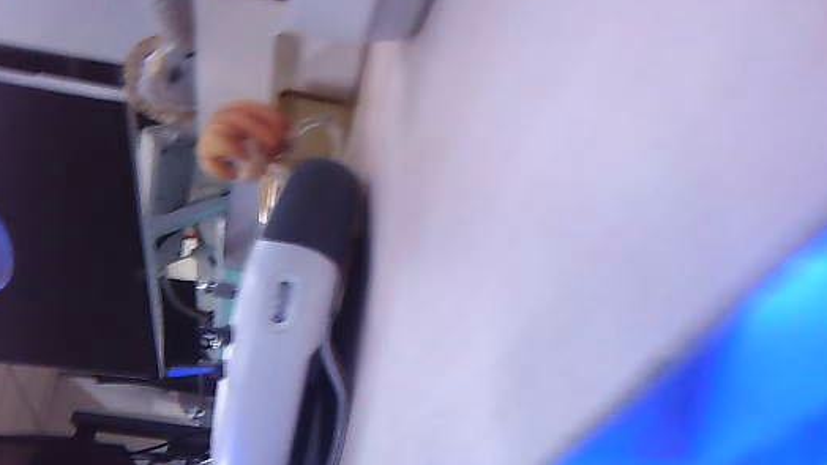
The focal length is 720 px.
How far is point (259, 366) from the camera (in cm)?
31.6
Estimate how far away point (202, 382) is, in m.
1.473
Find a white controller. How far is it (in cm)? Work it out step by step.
Position in the image: (283, 317)
Opposite edges: (232, 333), (329, 352)
Size in the image = sqrt((329 - 232)^2 + (352 - 333)^2) = 99 px
True size ≈ 4.3 cm
Distance from the camera = focal length * true size / size in the image = 720 * 4.3 / 99 = 31.3 cm
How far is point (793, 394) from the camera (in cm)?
7.8
